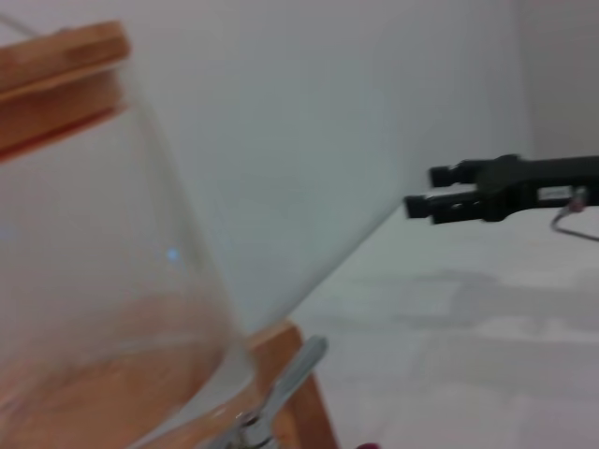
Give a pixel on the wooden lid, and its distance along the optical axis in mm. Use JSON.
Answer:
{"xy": [56, 65], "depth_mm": 189}

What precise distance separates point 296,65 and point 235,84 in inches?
3.60

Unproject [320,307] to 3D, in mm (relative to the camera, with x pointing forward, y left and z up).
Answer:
(609, -29, -85)

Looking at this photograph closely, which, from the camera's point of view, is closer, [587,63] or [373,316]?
[373,316]

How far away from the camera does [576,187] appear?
15.44 inches

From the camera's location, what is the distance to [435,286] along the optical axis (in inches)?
23.04

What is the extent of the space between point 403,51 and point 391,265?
0.969 ft

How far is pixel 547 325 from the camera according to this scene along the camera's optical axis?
1.580ft

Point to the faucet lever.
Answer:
(292, 375)

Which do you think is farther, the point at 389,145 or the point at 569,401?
the point at 389,145

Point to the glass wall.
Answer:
(94, 282)

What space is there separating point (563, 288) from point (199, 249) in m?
0.329

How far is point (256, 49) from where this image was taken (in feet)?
1.820

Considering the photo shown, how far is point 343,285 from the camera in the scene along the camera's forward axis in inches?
25.15

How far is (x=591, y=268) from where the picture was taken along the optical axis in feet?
1.776

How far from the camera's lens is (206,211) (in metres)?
0.518

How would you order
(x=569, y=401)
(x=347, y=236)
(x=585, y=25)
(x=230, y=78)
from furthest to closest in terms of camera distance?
(x=585, y=25)
(x=347, y=236)
(x=230, y=78)
(x=569, y=401)

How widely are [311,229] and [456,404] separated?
10.42 inches

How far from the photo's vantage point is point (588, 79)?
3.332ft

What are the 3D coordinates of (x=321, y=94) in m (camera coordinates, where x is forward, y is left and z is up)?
(0.632, -0.031, 0.147)
